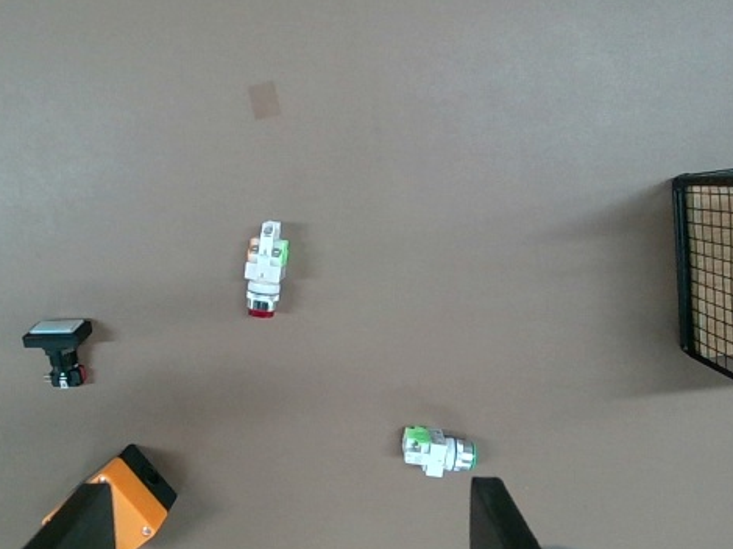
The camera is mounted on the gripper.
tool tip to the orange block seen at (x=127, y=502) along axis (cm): 34
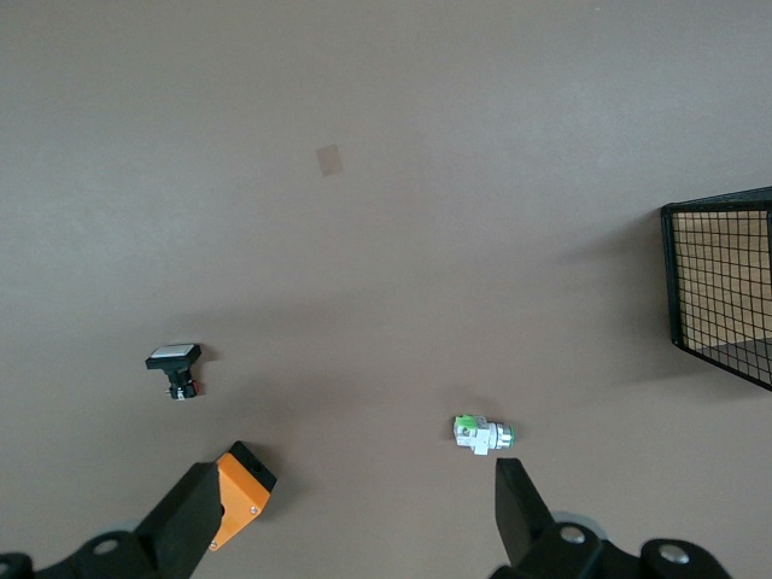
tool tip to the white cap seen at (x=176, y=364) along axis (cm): 34
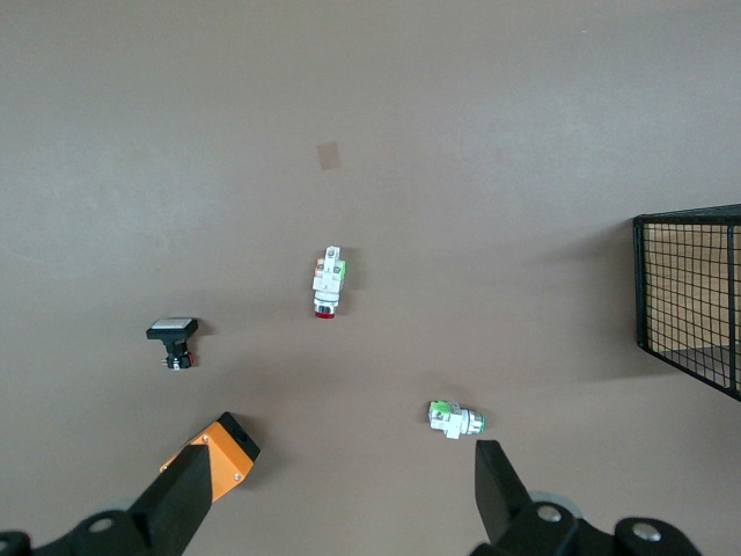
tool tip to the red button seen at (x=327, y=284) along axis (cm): 35
